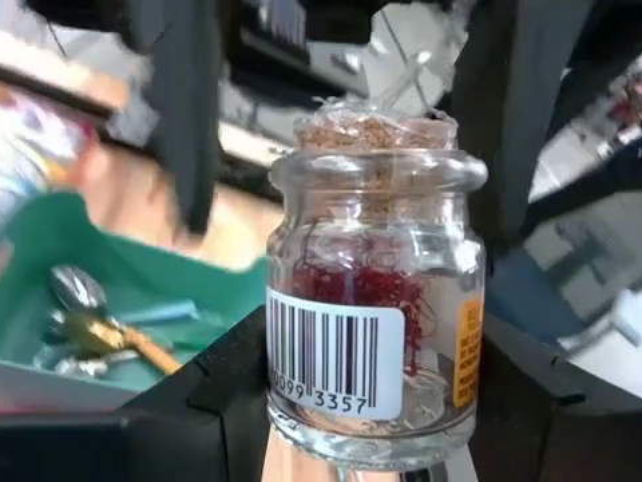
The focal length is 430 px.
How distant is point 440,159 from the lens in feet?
0.22

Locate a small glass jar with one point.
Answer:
[375,295]

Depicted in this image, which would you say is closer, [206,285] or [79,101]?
[206,285]

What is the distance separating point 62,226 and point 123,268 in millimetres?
77

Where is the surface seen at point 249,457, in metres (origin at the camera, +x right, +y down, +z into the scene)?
(-0.012, 0.038, 0.074)

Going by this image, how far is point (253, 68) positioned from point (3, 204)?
2.594 feet

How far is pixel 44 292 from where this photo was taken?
0.44m

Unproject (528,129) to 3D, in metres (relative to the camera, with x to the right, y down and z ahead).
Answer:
(0.042, -0.023, 0.088)

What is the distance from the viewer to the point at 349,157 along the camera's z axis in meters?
0.07

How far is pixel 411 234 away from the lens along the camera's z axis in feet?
0.22

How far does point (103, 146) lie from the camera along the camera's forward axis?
0.63 meters

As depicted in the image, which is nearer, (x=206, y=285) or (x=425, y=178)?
(x=425, y=178)

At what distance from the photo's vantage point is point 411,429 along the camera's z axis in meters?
0.07

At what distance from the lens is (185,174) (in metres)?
0.08

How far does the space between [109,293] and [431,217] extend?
48.4 cm

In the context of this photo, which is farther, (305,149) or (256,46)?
(256,46)

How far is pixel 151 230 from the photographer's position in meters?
0.58

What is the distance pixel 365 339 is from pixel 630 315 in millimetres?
1576
